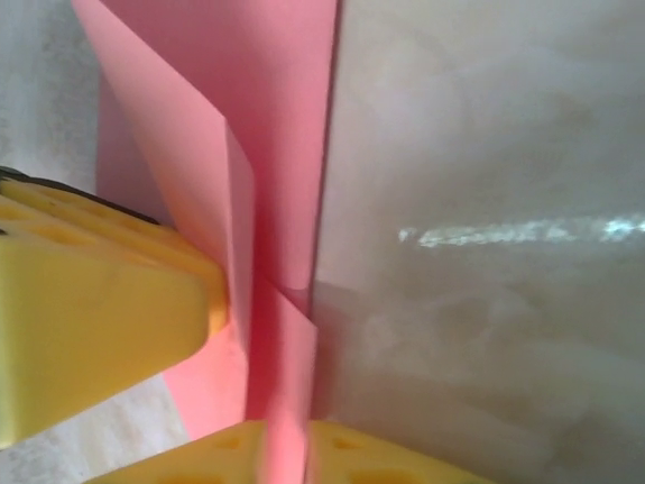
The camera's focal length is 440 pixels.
Figure out the distance from the fingertips to the pink-red paper at x=204, y=75. Measure in cm. Just the number.
Answer:
9.1
